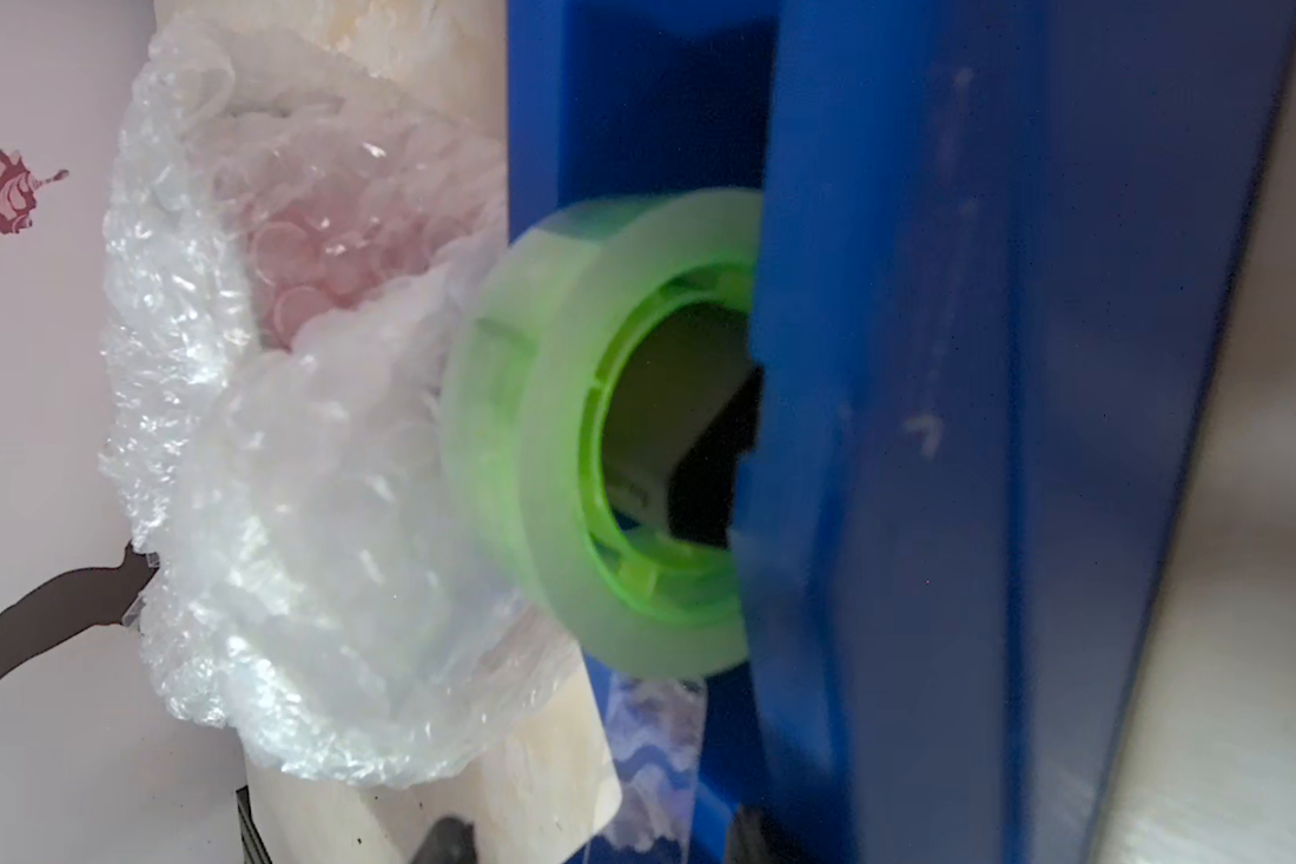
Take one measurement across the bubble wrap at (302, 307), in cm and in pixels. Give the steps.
Physical size ≈ 12.5 cm
Edges: (270, 33), (358, 782)
Apparent size = sqrt((358 - 270)^2 + (782 - 33)^2) = 754 px
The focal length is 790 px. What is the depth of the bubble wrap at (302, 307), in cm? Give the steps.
Distance from the camera = focal length * physical size / apparent size = 790 * 12.5 / 754 = 13.1 cm
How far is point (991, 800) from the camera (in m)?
0.092
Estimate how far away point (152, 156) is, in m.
0.144
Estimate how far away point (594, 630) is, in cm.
8.1
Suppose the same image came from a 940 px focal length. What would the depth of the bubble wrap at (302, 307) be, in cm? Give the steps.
Distance from the camera = focal length * physical size / apparent size = 940 * 12.5 / 754 = 15.6 cm
